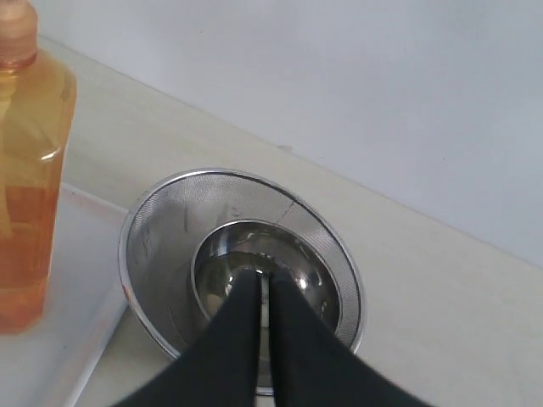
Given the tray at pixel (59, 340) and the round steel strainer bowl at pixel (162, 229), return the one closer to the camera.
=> the tray
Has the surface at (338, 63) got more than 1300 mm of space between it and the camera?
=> no
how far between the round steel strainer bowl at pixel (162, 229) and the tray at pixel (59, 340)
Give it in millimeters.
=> 118 mm
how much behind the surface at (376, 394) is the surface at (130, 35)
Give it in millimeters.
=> 514 mm
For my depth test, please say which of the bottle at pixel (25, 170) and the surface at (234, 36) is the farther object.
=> the surface at (234, 36)
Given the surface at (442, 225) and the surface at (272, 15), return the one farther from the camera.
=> the surface at (442, 225)
